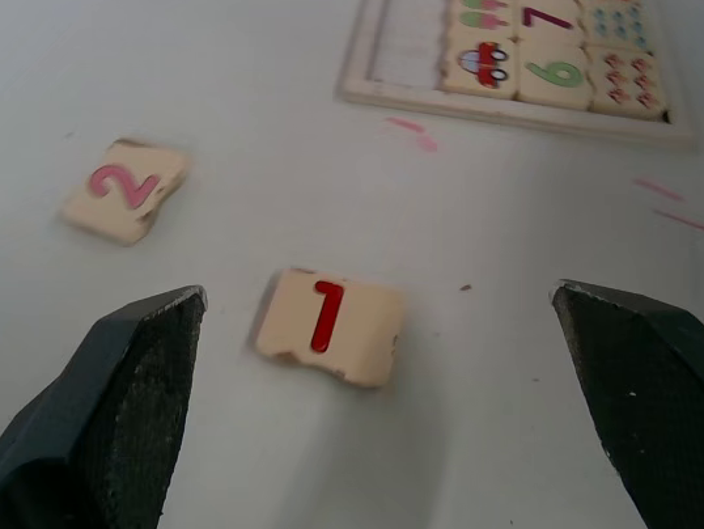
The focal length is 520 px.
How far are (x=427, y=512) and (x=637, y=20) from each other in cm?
22.3

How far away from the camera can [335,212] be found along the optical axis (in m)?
0.164

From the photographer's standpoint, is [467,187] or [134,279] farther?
[467,187]

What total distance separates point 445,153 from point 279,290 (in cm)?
7.9

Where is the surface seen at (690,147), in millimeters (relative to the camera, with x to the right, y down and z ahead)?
(124, -43, 190)

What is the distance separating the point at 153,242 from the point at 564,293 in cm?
11.5

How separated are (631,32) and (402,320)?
17.4cm

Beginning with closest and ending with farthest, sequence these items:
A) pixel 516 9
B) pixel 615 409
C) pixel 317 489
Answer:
pixel 615 409
pixel 317 489
pixel 516 9

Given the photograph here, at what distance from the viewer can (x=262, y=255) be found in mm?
154

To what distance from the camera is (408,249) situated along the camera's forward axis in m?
0.158

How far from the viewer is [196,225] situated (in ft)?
0.519

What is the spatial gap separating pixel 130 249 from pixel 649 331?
0.134 m

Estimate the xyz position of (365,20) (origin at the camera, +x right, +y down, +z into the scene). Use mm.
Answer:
(6, -105, 218)

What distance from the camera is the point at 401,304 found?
14.4 cm

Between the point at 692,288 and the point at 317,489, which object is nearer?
the point at 317,489

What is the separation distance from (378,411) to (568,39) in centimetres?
17.4

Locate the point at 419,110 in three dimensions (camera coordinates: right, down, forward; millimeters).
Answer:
(25, -57, 192)

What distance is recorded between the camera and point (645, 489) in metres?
0.077

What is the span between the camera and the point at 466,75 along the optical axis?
195 millimetres

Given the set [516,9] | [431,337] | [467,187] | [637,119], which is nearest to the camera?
[431,337]

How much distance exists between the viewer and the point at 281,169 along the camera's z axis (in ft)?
0.565

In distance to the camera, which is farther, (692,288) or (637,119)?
(637,119)

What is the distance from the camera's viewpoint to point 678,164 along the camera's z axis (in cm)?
18.5
